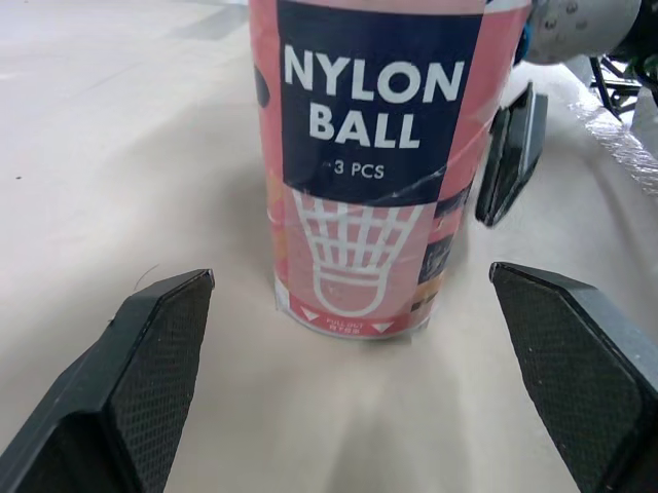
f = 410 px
Along the viewing direction, how far away is the point at (202, 194)? No need to be exact. Answer: ~0.19 meters
Along the viewing direction, how far away is the point at (155, 297)? No need to be exact. Answer: ~0.08 meters
Along the viewing direction, how far away is the point at (575, 340)? No need to be exact. Answer: ~0.07 meters
Along the viewing direction, how far away is the point at (143, 421)? No need to be exact. Answer: ~0.06 meters
Along the viewing direction, how far away is the point at (245, 248)? No need to be exact. Answer: ~0.16 meters
